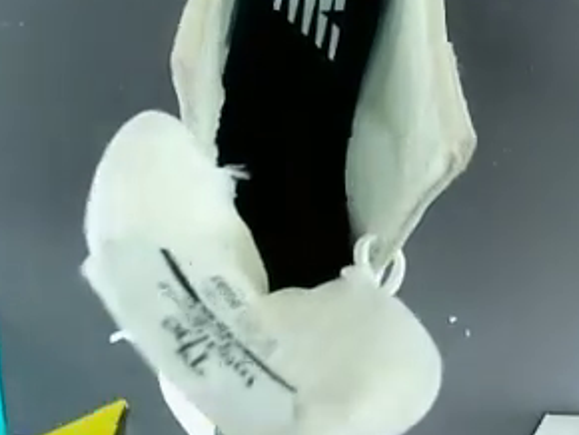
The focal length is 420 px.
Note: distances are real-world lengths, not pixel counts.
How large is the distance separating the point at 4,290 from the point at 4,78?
13.9 centimetres

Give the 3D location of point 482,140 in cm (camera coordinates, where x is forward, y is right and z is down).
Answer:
(20.8, 10.6, -4.2)

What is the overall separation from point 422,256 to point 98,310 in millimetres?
189

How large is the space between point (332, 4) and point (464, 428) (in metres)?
0.259

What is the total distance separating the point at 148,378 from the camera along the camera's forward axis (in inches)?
9.35

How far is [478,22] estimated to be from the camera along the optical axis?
0.638 feet

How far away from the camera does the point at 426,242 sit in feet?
0.718

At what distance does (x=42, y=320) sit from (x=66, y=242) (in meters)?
0.060

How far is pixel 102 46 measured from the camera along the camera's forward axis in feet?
0.643

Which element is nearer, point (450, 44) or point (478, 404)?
point (450, 44)

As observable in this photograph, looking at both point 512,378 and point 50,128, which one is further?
point 512,378

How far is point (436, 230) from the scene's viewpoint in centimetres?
21.8

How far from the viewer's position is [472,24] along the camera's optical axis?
0.195 metres

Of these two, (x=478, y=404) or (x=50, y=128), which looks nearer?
(x=50, y=128)

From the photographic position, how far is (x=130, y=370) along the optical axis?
9.32 inches

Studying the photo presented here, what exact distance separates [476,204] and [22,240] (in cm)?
26.5

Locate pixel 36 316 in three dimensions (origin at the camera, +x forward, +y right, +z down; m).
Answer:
(0.230, -0.160, 0.063)

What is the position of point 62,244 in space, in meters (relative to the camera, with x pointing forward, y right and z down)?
(0.219, -0.131, 0.014)

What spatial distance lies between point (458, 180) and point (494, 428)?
0.568 ft

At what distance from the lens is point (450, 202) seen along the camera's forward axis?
215 mm

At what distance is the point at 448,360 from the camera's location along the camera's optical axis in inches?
9.19
